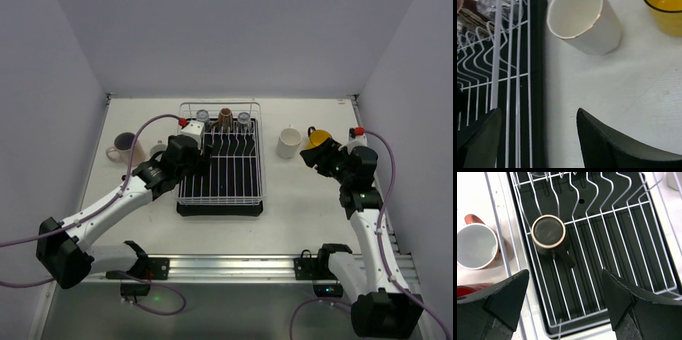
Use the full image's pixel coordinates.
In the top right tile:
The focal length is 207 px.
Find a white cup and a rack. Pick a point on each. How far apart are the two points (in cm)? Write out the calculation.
White cup: at (585, 15), depth ≈ 32.2 cm
Rack: at (535, 83), depth ≈ 36.9 cm
Difference across the image ≈ 13.3 cm
Depth difference = 36.9 - 32.2 = 4.7 cm
Distance = √(difference across the image² + depth difference²) = √(13.3² + 4.7²) = 14.1 cm
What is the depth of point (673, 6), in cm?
29.0
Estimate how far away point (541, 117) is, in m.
0.362
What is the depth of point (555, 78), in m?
0.398
